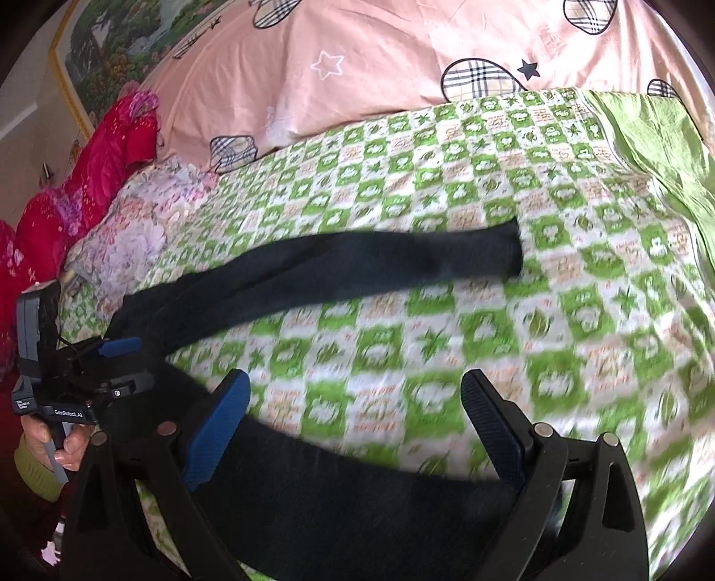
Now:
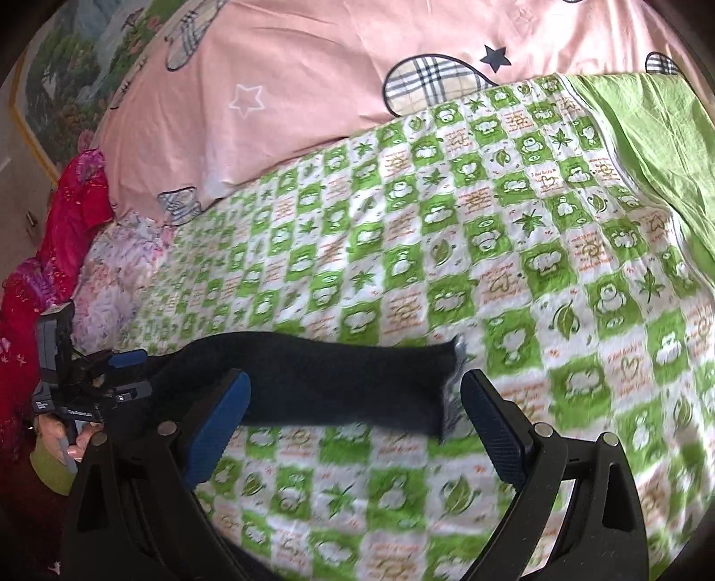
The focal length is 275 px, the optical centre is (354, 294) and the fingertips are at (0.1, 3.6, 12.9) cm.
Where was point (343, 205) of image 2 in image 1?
[407, 155]
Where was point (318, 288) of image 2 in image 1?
[390, 205]
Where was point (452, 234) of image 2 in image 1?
[498, 176]
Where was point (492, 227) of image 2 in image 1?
[526, 174]
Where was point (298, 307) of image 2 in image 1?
[372, 217]
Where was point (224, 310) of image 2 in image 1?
[287, 225]
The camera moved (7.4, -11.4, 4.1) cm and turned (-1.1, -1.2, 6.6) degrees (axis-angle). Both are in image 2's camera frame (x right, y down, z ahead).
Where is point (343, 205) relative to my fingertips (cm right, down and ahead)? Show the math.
In image 1: (407, 155)
Lens distortion: too large to triangulate
Depth by eye ≈ 31.4 cm
Right of the camera ≈ -1.3 cm
Down from the camera ≈ -10.5 cm
Offset = (right, down, depth) − fingertips = (-1.3, -10.5, 31.4) − (0.1, 3.6, 12.9) = (-1.4, -14.1, 18.5) cm
If I closed now, would that point be between the fingertips? no
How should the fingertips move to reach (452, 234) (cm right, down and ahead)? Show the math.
In image 1: (498, 176)
Lens distortion: too large to triangulate
Depth by eye ≈ 23.1 cm
Right of the camera ≈ 8.7 cm
Down from the camera ≈ -5.3 cm
Offset = (right, down, depth) − fingertips = (8.7, -5.3, 23.1) − (0.1, 3.6, 12.9) = (8.6, -8.9, 10.2) cm
If I closed now, would that point be between the fingertips? no
